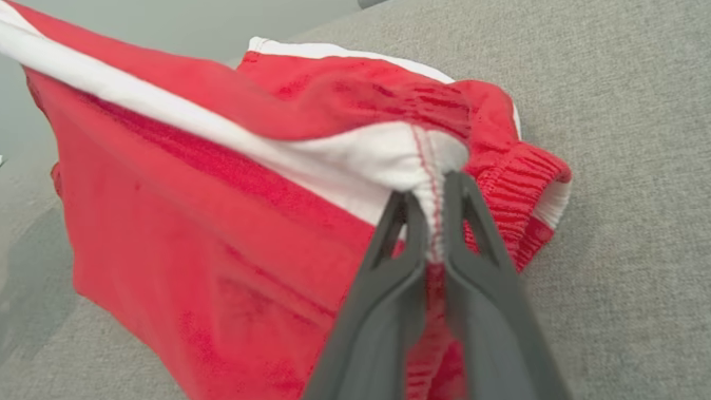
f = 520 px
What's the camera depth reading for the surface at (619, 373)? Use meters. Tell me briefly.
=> 0.15 m, roughly.
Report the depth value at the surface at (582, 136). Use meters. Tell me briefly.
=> Estimated at 0.20 m.
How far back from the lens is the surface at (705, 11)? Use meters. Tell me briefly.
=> 0.20 m.
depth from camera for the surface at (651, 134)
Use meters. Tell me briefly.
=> 0.18 m.
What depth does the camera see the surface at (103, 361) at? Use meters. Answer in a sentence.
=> The surface at (103, 361) sits about 0.27 m away.
